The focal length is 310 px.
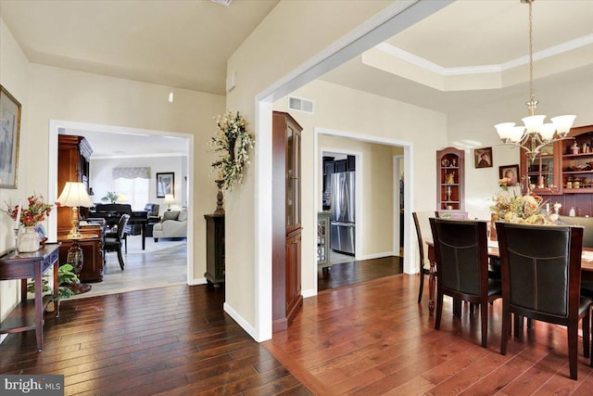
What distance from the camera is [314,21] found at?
79.4 inches

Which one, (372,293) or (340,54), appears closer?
(340,54)

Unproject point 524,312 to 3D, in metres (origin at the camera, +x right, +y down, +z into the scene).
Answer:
(1.77, 0.88, 2.40)

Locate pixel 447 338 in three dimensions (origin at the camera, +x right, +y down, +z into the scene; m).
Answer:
(1.37, 1.28, 2.82)

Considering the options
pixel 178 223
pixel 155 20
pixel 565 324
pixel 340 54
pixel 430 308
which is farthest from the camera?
pixel 178 223

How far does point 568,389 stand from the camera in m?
2.06

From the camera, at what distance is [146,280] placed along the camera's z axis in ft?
15.4

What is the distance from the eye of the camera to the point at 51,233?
3.66m

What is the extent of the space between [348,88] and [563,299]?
3.44m

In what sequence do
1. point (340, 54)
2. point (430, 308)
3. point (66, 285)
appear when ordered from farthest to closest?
1. point (66, 285)
2. point (430, 308)
3. point (340, 54)

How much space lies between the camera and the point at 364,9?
1603 millimetres

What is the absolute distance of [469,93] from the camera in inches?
183

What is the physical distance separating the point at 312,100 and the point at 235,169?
1.75m

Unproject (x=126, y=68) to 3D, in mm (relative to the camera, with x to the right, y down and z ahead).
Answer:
(-2010, -1533, 3668)

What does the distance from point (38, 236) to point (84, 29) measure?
2023 millimetres

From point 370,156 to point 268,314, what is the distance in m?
4.60

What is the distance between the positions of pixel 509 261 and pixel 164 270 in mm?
4971

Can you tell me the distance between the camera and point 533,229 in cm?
227

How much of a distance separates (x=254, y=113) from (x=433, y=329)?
2.67 meters

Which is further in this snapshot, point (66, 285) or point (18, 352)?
point (66, 285)

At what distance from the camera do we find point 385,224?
6.67 metres

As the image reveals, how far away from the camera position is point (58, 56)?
334 centimetres

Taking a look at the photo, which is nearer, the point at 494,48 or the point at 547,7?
the point at 547,7
